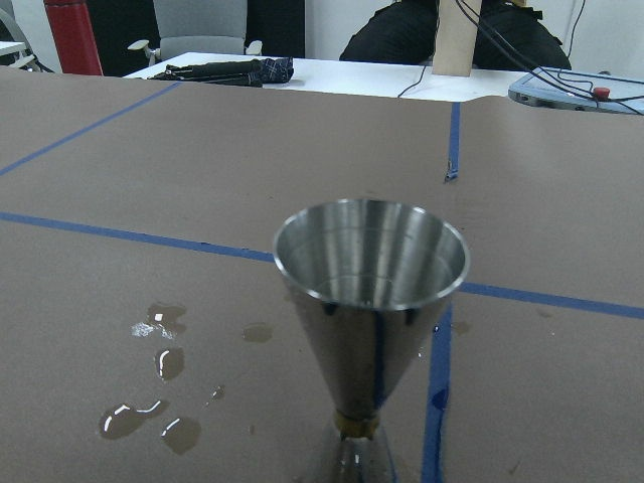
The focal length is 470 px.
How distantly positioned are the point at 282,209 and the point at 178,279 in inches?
4.28

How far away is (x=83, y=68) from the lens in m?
0.80

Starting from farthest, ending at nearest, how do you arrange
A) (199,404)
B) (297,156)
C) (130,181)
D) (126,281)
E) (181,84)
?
(181,84) → (297,156) → (130,181) → (126,281) → (199,404)

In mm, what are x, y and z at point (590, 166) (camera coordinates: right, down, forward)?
(255, -74, 445)

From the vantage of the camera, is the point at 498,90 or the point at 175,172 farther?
the point at 498,90

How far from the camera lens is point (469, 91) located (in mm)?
1040

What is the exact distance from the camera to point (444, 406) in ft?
0.71

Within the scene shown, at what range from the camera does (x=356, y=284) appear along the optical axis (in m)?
0.14

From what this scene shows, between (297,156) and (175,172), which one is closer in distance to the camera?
(175,172)

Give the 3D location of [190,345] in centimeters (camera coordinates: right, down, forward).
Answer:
(-7.0, 5.4, 24.9)

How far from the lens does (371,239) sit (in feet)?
0.45

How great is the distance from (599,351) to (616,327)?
0.086ft

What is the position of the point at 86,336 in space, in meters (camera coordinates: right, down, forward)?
(-0.129, 0.050, 0.255)

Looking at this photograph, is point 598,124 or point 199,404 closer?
point 199,404

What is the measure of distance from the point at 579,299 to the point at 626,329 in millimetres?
30

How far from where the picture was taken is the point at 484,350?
24.6cm

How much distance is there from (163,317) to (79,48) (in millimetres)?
722

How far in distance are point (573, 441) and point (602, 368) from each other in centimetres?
5.2

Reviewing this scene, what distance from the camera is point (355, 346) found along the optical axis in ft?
0.37

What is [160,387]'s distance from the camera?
22.6 cm

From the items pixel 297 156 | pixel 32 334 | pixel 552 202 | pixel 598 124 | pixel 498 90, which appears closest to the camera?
pixel 32 334

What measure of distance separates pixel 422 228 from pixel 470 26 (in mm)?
1134

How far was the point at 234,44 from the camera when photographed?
7.287 ft
